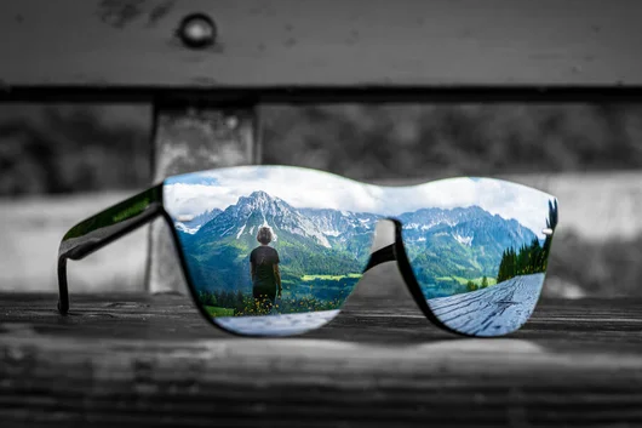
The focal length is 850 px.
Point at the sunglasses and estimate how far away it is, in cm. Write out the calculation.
Pixel: (334, 243)
Opposite edges: (66, 235), (545, 254)
Size in the image = √((545 - 66)² + (254 - 235)²) = 479 px
Physical size ≈ 17.4 cm
Distance = focal length × physical size / size in the image = 850 × 17.4 / 479 = 30.9 cm
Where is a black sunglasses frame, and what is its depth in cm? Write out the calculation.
Pixel: (153, 209)
Opposite edges: (66, 234), (552, 227)
Size in the image = √((552 - 66)² + (234 - 227)²) = 486 px
Physical size ≈ 16.3 cm
Distance = focal length × physical size / size in the image = 850 × 16.3 / 486 = 28.5 cm
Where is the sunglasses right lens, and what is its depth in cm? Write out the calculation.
Pixel: (480, 252)
Opposite edges: (477, 178), (482, 336)
Size in the image = √((482 - 477)² + (336 - 178)²) = 158 px
Physical size ≈ 5.9 cm
Distance = focal length × physical size / size in the image = 850 × 5.9 / 158 = 31.7 cm
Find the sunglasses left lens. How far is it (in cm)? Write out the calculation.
Pixel: (268, 246)
Opposite edges: (164, 203), (357, 280)
Size in the image = √((357 - 164)² + (280 - 203)²) = 208 px
Physical size ≈ 7.3 cm
Distance = focal length × physical size / size in the image = 850 × 7.3 / 208 = 29.8 cm
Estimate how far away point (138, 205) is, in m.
0.278
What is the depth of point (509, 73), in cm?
43.0
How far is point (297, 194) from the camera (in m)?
0.310
